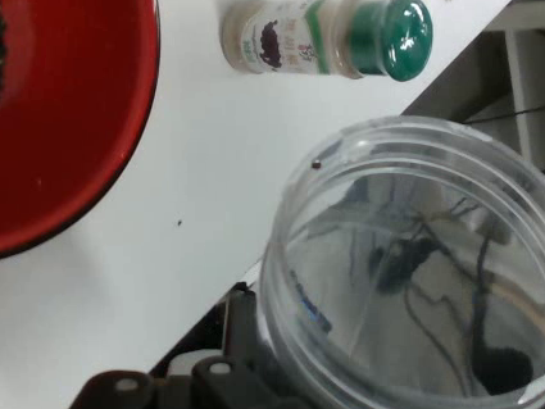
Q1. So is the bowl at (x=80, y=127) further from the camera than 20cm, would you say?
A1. Yes.

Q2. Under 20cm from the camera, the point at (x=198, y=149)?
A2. No.

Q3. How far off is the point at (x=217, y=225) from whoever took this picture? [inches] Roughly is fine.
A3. Looks like 16in.

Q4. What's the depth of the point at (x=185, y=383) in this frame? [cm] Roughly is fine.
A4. The depth is 15cm.

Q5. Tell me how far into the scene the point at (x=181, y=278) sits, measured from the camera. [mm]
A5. The depth is 402mm.

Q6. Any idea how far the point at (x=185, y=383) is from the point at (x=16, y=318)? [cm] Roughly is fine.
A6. The distance is about 21cm.

